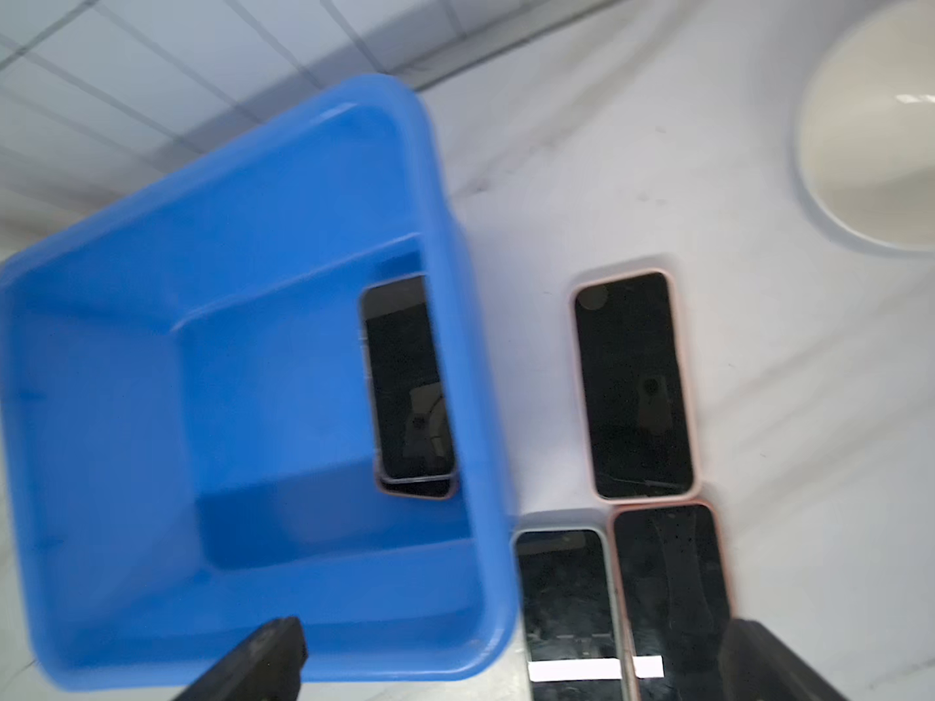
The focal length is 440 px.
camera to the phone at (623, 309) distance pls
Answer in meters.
Its depth is about 0.312 meters.
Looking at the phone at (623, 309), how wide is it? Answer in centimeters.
About 6.8 centimeters, judging by the image.
